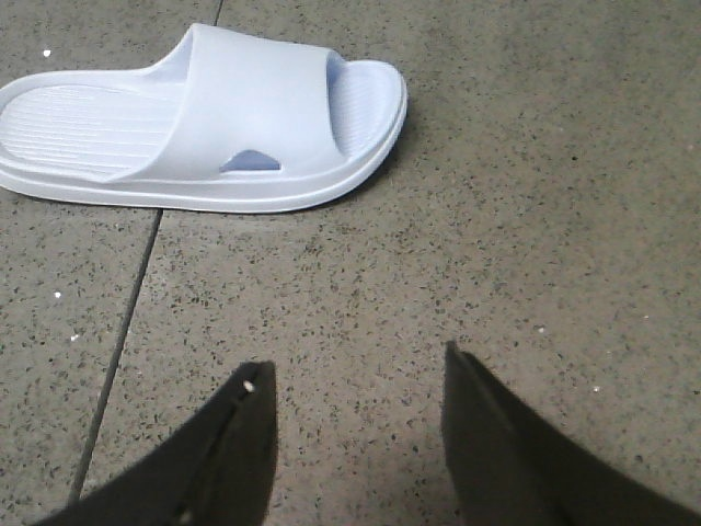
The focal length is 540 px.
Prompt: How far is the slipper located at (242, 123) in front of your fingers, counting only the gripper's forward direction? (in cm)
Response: 18.0 centimeters

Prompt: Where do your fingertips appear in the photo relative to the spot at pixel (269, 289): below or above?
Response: below

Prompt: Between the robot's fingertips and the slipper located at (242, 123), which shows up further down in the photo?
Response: the robot's fingertips

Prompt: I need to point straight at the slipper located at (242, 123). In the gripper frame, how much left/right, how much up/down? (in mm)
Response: left by 57 millimeters; up by 35 millimeters

